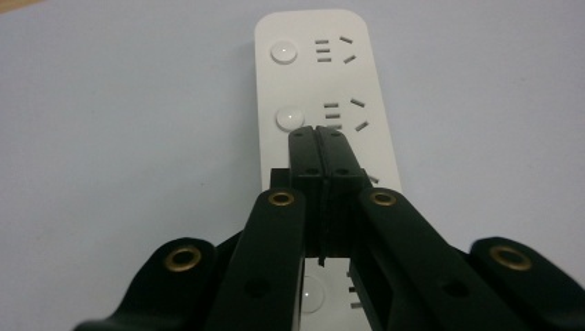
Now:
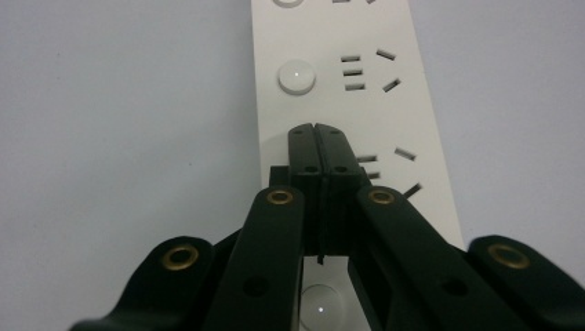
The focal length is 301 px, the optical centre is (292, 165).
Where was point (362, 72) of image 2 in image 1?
[339, 115]
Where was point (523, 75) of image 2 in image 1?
[467, 117]
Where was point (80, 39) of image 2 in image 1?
[111, 79]
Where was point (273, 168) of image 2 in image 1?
on the gripper
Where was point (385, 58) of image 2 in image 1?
[357, 105]
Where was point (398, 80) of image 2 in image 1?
[366, 122]
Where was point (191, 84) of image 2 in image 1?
[203, 119]
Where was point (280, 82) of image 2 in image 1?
[278, 122]
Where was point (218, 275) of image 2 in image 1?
on the gripper
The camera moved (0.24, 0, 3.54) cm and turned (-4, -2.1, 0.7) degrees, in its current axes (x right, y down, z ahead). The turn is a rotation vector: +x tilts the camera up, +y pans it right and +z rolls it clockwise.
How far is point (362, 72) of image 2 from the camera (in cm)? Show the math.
In image 1: (339, 115)
Lens distortion: small
Corrected for the turn = (339, 115) rotated by (4, 2.1, -0.7) degrees = (350, 92)
Disparity in y = 92 - 72 = 20 px
Pixels from centre = 92 - 165 = -73 px
Depth = (focal length * move down - pixels from centre * move ahead) / disparity = (301 * 0 - (-73) * 3.54) / 20 = (0 - (-258.42)) / 20 = 258.42 / 20 = 12.9 cm
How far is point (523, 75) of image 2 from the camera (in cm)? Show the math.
In image 1: (467, 117)
Lens distortion: small
Corrected for the turn = (467, 117) rotated by (4, 2.1, -0.7) degrees = (484, 92)
Disparity in x = 484 - 523 = -39 px
Pixels from centre = 484 - 292 = 192 px
Depth = (focal length * move right - pixels from centre * move ahead) / disparity = (301 * 0.24 - 192 * 3.54) / (-39) = (72.24 - 679.68) / (-39) = -607.44 / (-39) = 15.6 cm
